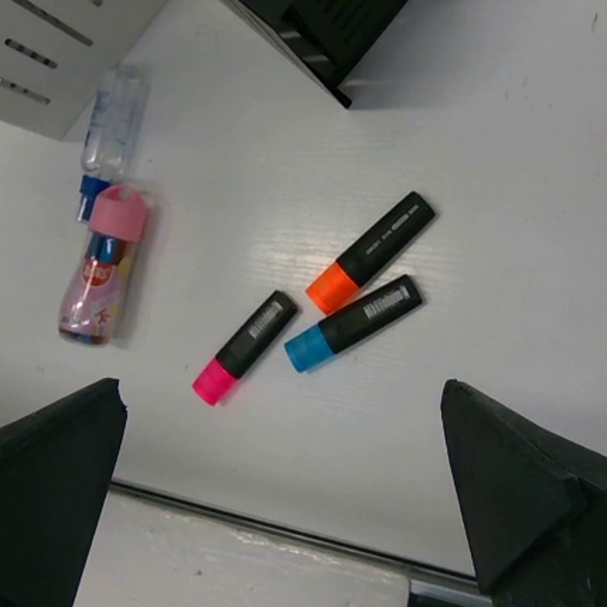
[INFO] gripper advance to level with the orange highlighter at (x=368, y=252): 20.3 centimeters
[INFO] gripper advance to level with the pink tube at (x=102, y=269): 23.7 centimeters
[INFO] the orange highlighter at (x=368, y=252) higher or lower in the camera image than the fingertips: higher
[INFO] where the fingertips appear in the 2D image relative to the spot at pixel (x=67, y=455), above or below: above
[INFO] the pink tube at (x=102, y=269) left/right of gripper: left
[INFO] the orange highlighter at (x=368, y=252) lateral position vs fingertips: 5.0 centimeters right
